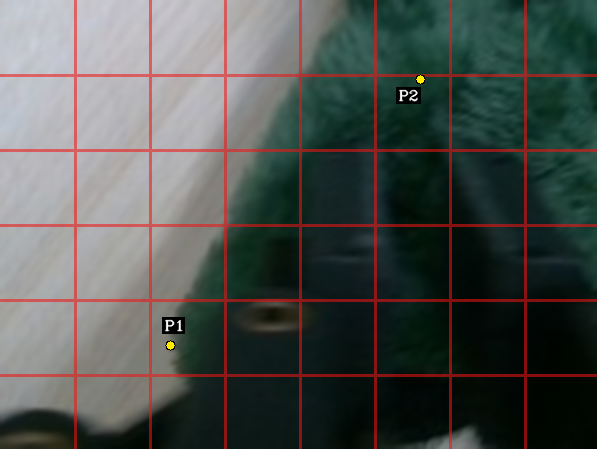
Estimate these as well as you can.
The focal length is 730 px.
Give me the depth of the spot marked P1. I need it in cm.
11.1 centimeters

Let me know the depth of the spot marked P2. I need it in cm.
10.0 centimeters

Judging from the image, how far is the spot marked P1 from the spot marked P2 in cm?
5.3 centimeters

